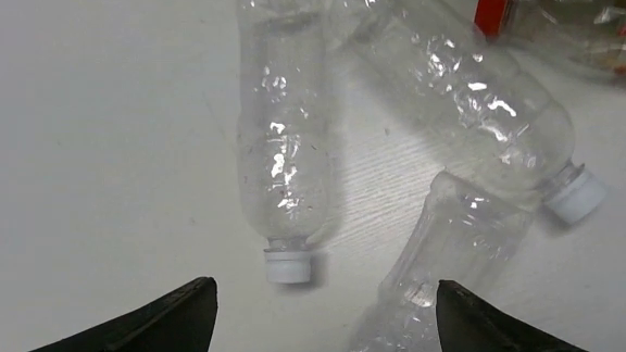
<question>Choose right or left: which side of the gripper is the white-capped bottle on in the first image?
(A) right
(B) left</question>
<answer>(A)</answer>
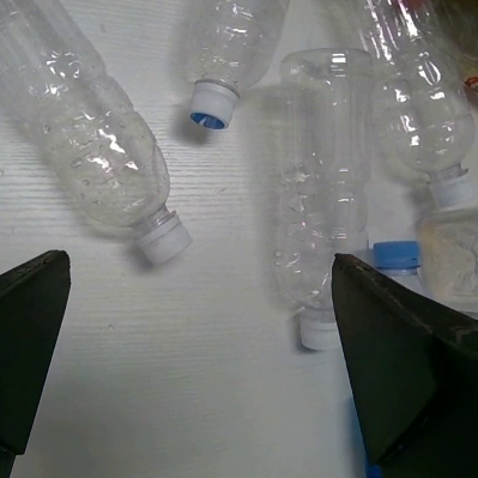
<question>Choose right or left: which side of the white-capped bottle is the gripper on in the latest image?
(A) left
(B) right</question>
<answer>(A)</answer>
